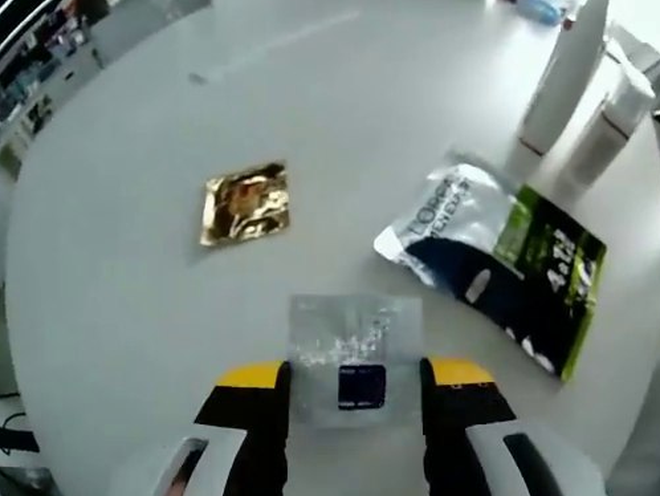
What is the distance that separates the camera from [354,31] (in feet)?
1.039

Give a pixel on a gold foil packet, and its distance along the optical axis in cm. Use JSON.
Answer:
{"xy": [244, 202], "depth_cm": 19.0}

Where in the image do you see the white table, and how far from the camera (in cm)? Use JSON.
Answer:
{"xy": [131, 300], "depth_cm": 16.6}

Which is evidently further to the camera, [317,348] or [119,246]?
[119,246]

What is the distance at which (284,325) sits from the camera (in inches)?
5.98

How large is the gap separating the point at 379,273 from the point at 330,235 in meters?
0.039

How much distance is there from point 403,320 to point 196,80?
370mm

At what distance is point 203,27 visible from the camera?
0.427m

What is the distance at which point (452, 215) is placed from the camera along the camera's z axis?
0.167 m

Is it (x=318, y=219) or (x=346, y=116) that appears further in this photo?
(x=346, y=116)

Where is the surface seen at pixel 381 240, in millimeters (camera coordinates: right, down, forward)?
(30, -4, 165)

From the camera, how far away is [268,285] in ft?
0.534

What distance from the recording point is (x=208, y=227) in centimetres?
18.4

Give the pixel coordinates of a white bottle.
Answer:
[595,134]

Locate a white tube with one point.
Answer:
(566, 68)

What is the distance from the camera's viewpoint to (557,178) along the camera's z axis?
178 millimetres

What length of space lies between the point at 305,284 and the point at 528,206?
164 mm

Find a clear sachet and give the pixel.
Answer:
[353, 340]

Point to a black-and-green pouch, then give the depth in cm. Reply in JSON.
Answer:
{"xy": [496, 273], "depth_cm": 14.6}

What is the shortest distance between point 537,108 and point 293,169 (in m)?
0.179

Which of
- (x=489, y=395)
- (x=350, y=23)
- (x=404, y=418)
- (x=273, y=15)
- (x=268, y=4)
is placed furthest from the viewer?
(x=268, y=4)

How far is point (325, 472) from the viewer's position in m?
0.114

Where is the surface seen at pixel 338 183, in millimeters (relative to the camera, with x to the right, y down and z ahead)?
(6, -44, 190)
